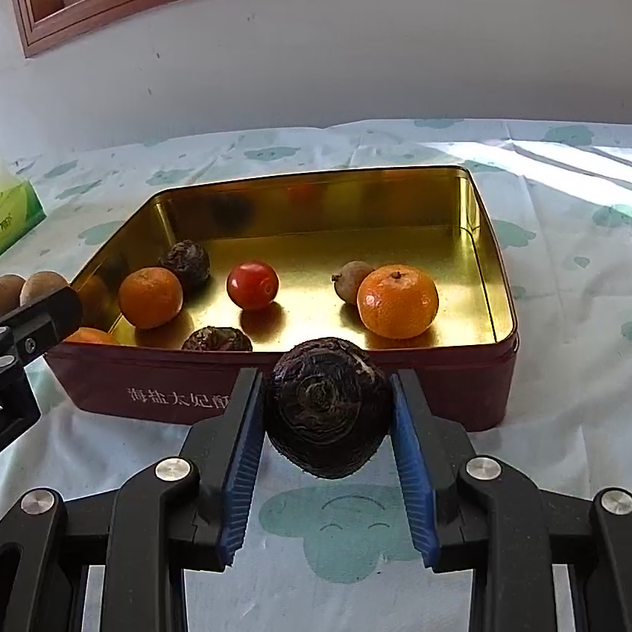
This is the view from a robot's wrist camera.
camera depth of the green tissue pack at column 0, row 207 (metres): 0.413
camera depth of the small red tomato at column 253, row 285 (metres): 0.265
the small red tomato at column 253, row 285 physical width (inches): 1.2
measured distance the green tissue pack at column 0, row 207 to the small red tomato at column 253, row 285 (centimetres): 35.9
